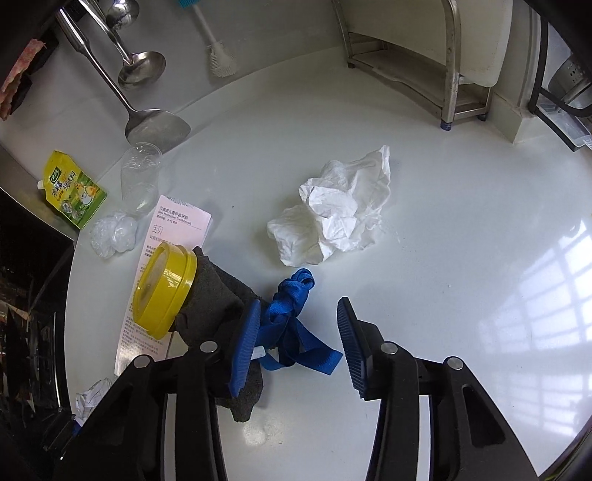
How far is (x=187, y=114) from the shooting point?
0.293 metres

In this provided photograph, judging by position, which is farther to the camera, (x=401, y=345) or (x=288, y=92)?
(x=288, y=92)

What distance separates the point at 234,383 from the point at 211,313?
0.199 feet

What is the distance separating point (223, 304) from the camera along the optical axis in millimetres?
124

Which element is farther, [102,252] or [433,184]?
[102,252]

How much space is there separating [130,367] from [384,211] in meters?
0.178

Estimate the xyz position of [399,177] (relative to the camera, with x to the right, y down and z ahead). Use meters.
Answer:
(0.084, -0.061, 0.168)

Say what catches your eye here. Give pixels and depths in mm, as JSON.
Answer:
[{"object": "white counter", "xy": [426, 259], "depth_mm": 137}]

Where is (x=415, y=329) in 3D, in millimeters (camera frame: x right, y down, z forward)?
(73, 48, 122)

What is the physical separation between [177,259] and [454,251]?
0.187 m

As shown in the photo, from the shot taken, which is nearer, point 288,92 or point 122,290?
point 122,290

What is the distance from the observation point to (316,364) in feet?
0.372

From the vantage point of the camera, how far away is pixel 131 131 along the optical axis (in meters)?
0.225

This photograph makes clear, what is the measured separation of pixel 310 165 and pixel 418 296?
144 millimetres

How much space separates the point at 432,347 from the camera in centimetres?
11.4

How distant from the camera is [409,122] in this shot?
0.630ft

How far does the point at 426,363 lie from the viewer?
0.070m

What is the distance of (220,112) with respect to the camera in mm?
310
